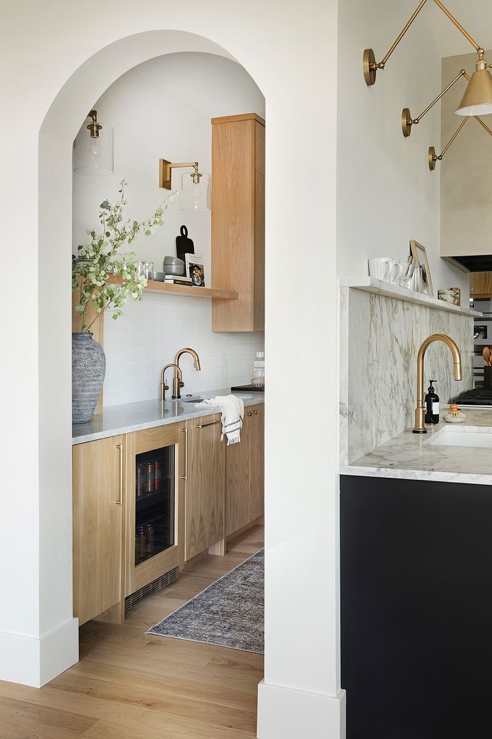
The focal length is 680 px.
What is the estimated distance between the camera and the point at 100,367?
3.09m

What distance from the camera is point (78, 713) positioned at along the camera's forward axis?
2.35 m

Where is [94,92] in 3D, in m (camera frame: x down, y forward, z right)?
(-1.08, 2.65, -0.59)

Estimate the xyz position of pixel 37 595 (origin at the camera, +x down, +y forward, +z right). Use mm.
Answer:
(842, 2539, -777)

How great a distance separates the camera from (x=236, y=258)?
4.82 m

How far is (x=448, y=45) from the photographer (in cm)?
382

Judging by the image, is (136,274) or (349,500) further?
(136,274)

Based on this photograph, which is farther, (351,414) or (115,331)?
(115,331)

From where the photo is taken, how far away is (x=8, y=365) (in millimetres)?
2615

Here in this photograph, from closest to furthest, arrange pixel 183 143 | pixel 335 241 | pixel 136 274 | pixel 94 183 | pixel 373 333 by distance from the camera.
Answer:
pixel 335 241 < pixel 373 333 < pixel 136 274 < pixel 94 183 < pixel 183 143

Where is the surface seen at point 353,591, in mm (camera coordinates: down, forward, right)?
(697, 2141, 338)

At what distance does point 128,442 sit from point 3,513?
23.6 inches

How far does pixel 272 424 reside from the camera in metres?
2.20

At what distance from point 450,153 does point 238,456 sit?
7.25 feet

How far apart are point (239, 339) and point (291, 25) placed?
334cm

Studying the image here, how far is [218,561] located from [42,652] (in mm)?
1551

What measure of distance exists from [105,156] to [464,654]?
254 centimetres

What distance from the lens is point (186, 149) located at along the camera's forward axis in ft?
15.2

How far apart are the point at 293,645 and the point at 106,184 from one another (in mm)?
2644

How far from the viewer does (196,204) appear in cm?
400

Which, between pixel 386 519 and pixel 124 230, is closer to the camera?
pixel 386 519

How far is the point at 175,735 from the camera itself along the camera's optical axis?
2227 millimetres

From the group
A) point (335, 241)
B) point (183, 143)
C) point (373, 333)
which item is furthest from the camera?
point (183, 143)
